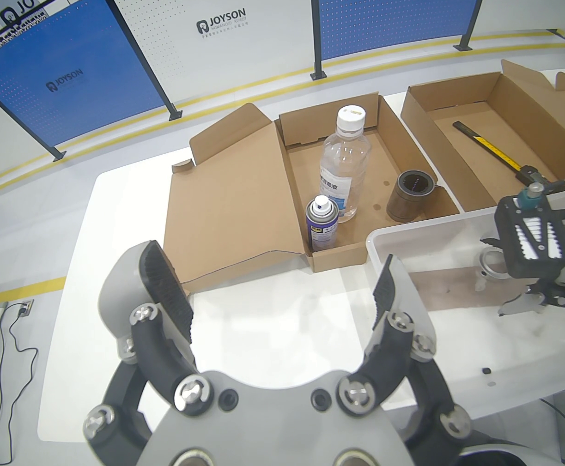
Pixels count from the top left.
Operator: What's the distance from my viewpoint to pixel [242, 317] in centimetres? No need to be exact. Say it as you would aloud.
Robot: Thirty-four centimetres.
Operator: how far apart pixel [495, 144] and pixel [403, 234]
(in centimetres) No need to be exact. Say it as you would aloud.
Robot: Thirty-six centimetres.
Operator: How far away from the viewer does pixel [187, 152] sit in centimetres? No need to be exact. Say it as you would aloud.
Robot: Fifty-six centimetres.
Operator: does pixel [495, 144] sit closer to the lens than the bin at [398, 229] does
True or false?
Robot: False.
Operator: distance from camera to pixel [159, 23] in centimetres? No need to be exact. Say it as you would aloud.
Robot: One hundred sixty-nine centimetres.
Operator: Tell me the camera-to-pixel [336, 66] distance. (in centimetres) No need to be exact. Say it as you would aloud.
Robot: Two hundred twenty-two centimetres.
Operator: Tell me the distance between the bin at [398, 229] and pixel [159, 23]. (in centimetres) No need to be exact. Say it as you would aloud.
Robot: Two hundred forty-eight centimetres.
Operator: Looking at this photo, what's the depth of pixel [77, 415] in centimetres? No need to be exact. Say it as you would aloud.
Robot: Twenty-nine centimetres.
